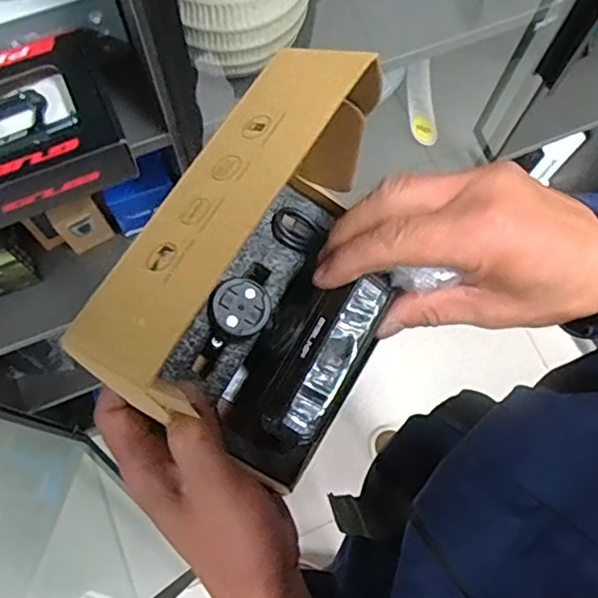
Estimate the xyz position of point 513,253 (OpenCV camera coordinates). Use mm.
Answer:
(103, -22, 291)

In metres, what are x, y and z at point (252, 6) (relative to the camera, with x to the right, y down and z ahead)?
(-0.033, -0.207, 0.431)

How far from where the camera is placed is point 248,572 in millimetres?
313

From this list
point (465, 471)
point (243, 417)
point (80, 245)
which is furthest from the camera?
point (80, 245)

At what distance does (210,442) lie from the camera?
0.30m

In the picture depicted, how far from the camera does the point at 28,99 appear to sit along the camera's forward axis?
47.1cm

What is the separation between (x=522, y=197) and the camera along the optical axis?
0.974ft

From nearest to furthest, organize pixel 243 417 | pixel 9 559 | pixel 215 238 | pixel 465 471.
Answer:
pixel 215 238 → pixel 465 471 → pixel 243 417 → pixel 9 559

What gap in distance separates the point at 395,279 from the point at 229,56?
0.805ft

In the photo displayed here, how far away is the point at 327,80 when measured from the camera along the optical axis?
24.3cm

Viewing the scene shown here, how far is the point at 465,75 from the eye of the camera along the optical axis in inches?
32.42

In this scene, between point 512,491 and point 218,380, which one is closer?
point 512,491

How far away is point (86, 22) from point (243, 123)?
0.30 metres

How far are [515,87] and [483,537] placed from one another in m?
0.56

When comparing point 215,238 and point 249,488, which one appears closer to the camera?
point 215,238

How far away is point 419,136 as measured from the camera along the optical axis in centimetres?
86.4

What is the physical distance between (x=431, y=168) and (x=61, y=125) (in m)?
0.57

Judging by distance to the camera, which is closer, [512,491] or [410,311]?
[512,491]

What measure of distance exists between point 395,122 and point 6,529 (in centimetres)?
125.0

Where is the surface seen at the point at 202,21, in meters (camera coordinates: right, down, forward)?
(-0.069, -0.199, 0.436)

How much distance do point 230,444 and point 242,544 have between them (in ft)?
0.17

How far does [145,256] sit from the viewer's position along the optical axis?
8.97 inches

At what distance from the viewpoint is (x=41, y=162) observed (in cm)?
43.7
